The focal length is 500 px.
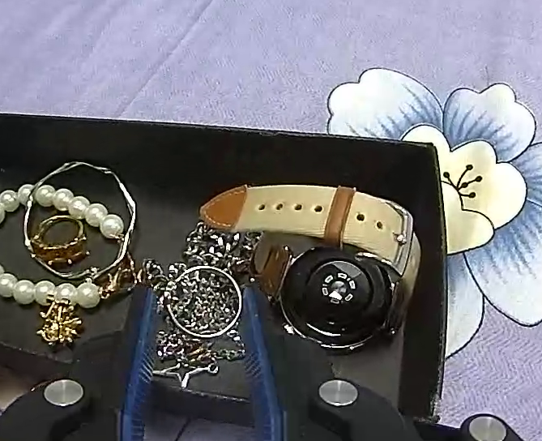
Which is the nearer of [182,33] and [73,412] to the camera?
[73,412]

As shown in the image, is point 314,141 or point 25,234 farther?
point 25,234

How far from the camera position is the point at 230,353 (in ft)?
0.567

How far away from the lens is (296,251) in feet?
0.616

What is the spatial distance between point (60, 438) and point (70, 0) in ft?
0.965

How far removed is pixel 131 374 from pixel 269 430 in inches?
1.09

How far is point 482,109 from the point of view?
22.0 cm

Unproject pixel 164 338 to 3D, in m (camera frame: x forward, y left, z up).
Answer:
(0.175, 0.038, -0.043)

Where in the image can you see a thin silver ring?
(202, 300)

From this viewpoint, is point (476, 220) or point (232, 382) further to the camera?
point (476, 220)

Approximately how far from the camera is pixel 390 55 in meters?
0.244

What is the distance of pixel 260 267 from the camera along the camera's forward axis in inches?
6.53

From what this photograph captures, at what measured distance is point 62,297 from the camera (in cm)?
17.8

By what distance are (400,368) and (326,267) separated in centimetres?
4.6

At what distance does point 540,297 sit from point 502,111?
93 mm

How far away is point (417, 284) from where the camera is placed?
6.49 inches

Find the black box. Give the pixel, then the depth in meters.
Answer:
(198, 148), 0.182 meters

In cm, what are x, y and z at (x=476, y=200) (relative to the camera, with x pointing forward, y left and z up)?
(19.6, -8.6, 0.7)

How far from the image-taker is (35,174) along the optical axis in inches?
8.30
